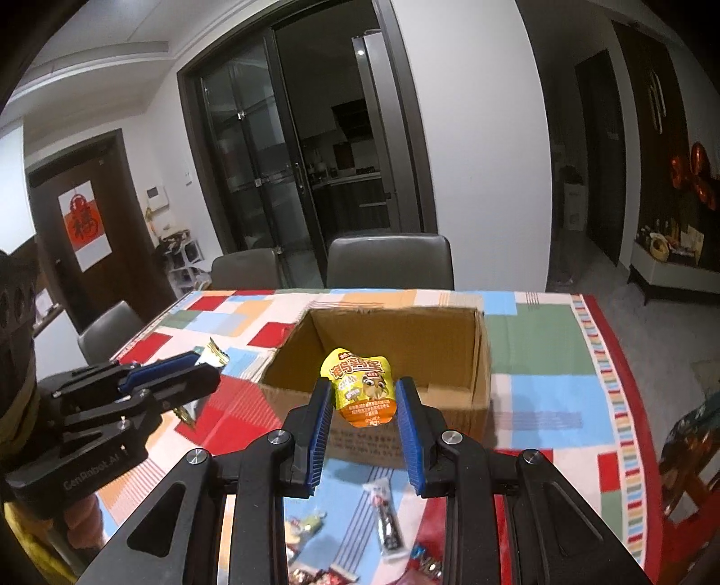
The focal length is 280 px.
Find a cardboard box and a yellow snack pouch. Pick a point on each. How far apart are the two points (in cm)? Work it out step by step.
Cardboard box: at (438, 346), depth ≈ 35.8 cm
Yellow snack pouch: at (363, 386), depth ≈ 12.0 cm
Gap across the image ≈ 10.1 cm
Depth gap = 35.8 − 12.0 = 23.8 cm
Straight-line distance = √(gap across the image² + depth gap²) = √(10.1² + 23.8²) = 25.9 cm
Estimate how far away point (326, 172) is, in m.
3.616
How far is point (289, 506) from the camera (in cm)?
28.4
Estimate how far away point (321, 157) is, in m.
3.575
